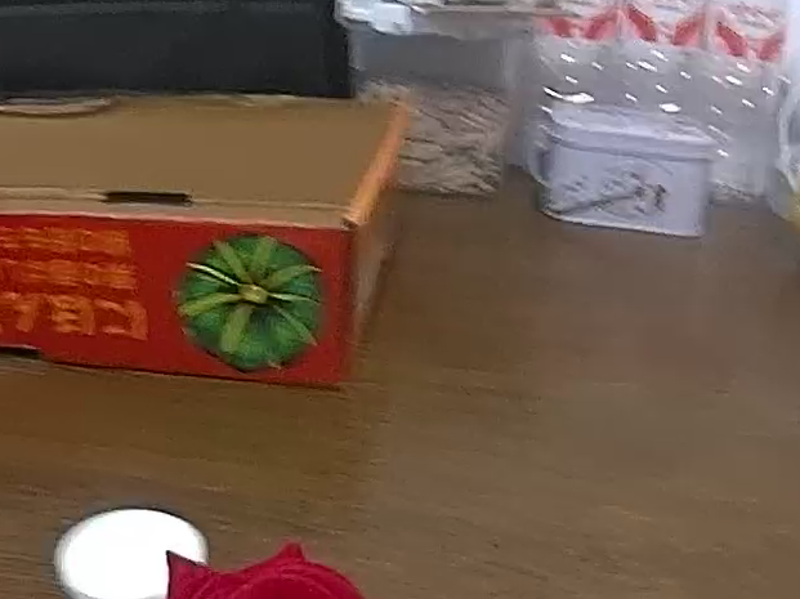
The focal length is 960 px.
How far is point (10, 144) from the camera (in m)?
0.595
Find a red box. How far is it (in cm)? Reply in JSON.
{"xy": [147, 233], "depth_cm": 36.2}
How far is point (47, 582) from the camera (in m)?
0.287
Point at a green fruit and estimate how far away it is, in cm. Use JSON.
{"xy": [247, 303], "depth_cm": 37.1}
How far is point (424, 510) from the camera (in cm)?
31.7
